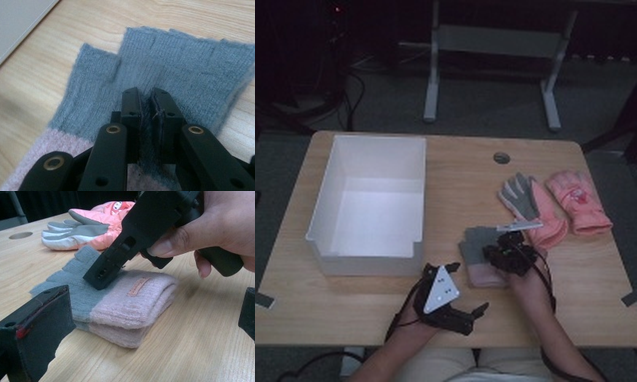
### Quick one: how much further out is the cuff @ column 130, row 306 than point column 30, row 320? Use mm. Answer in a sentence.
The cuff @ column 130, row 306 sits 81 mm further back.

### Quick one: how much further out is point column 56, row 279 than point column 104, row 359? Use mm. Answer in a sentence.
Point column 56, row 279 sits 65 mm further back.

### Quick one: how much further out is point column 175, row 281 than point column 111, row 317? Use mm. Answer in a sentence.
Point column 175, row 281 sits 34 mm further back.

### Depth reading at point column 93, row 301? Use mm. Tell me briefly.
Depth: 166 mm.

